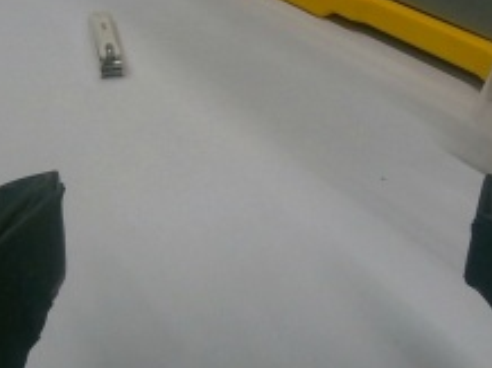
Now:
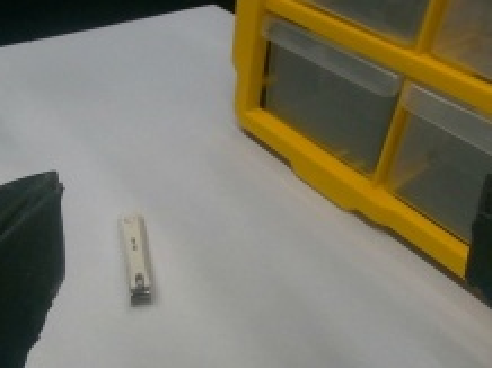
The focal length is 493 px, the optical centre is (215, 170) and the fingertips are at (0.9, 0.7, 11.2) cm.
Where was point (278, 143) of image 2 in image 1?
out of view
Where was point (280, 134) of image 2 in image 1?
out of view
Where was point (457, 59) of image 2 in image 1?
out of view
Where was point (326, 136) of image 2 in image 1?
out of view
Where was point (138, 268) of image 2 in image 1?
[107, 40]
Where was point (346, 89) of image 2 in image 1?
out of view
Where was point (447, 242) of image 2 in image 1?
[427, 22]
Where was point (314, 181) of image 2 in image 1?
out of view
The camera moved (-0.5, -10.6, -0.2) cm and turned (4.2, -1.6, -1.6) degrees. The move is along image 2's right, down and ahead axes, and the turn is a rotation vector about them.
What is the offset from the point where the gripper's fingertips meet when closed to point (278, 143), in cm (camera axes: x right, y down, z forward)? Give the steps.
Match in image 1: out of view, so can't triangulate
Depth by eye: about 37.7 cm
Right of the camera = (x - centre x) * depth / focal length = (278 - 215) * 37.7 / 493 = 4.8 cm
Down from the camera = (y - centre y) * depth / focal length = (143 - 170) * 37.7 / 493 = -2.1 cm
From the fingertips = (right, down, depth) - fingertips = (4.8, -2.1, 37.7) - (0.9, 0.7, 11.2) = (3.9, -2.8, 26.5) cm
Between the fingers? no
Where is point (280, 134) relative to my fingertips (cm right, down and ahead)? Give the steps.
Match in image 1: out of view, so can't triangulate
Depth by eye: about 37.6 cm
Right of the camera = (x - centre x) * depth / focal length = (280 - 215) * 37.6 / 493 = 5.0 cm
Down from the camera = (y - centre y) * depth / focal length = (134 - 170) * 37.6 / 493 = -2.7 cm
From the fingertips = (right, down, depth) - fingertips = (5.0, -2.7, 37.6) - (0.9, 0.7, 11.2) = (4.1, -3.4, 26.4) cm
Between the fingers? no
